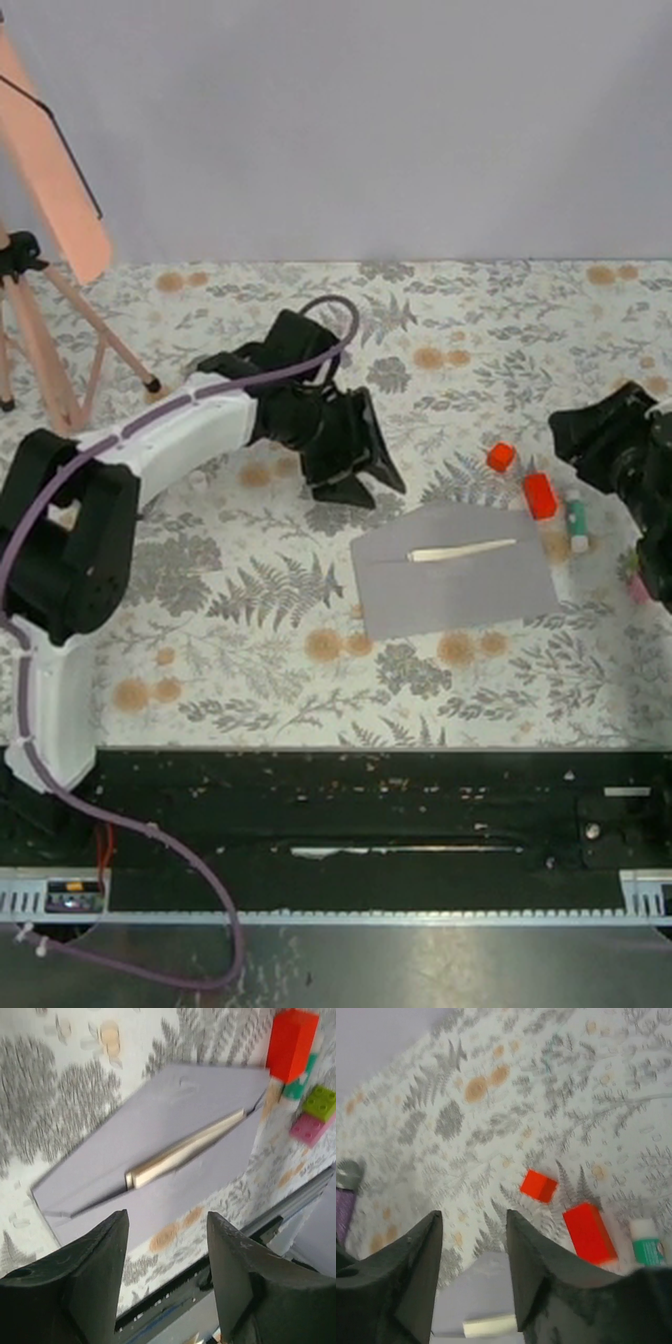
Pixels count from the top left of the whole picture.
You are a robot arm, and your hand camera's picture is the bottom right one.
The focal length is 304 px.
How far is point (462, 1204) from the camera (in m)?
0.384
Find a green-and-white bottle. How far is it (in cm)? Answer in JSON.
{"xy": [648, 1243], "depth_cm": 22.5}
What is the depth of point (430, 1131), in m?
0.463
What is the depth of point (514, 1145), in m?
0.352
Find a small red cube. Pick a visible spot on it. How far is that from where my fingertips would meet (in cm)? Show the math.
Where the fingertips would meet: pixel (473, 1216), depth ≈ 14.9 cm
Small red cube: pixel (538, 1185), depth ≈ 29.0 cm
Ahead = object depth - fingertip depth = 29.0 - 14.9 = 14.1 cm
Right of the fingertips ≈ 6.1 cm
Down from the fingertips ≈ -1.3 cm
Straight-line distance = √(ahead² + right² + down²) = √(14.1² + 6.1² + (-1.3)²) = 15.4 cm
